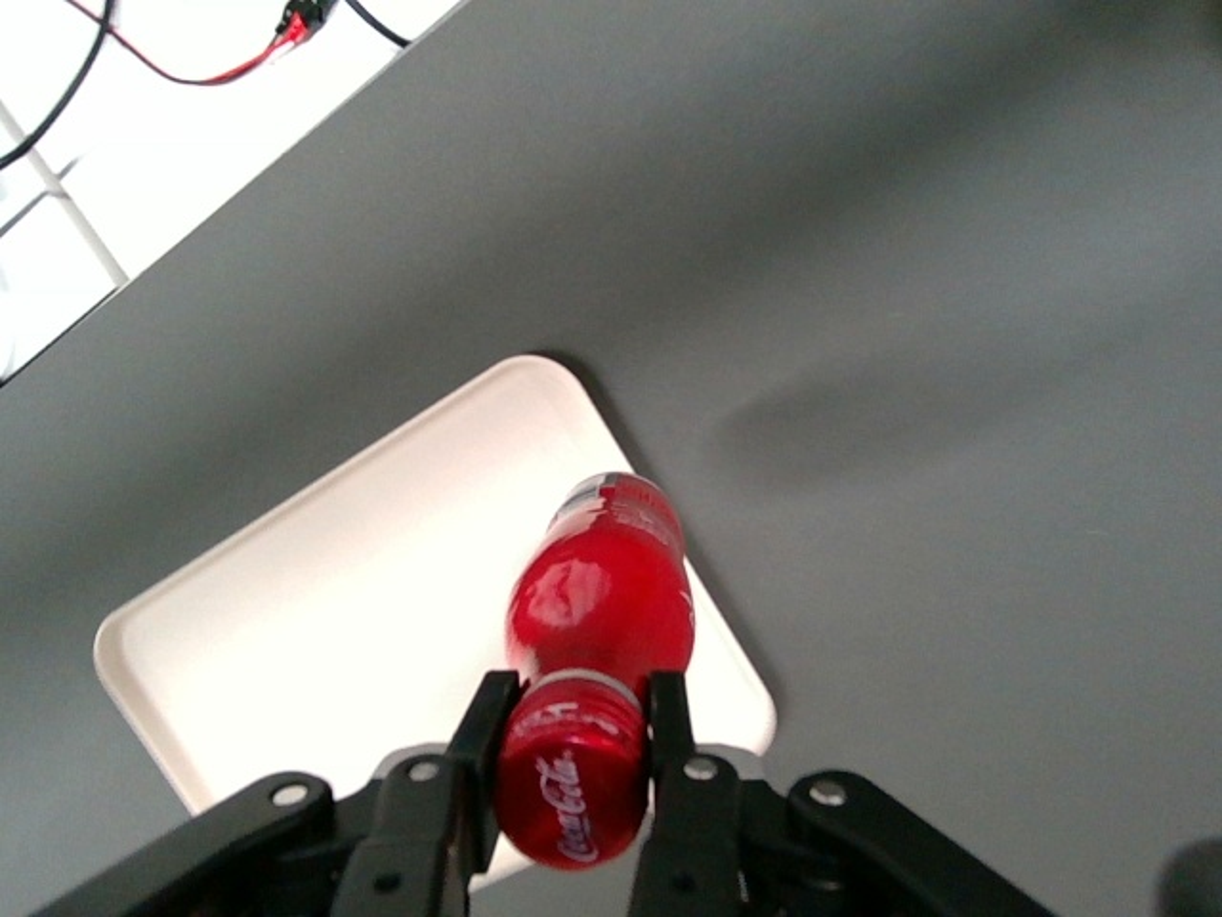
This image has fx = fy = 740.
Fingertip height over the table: 25.5 cm.
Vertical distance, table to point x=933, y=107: 0.0 cm.
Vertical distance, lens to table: 39.7 cm.
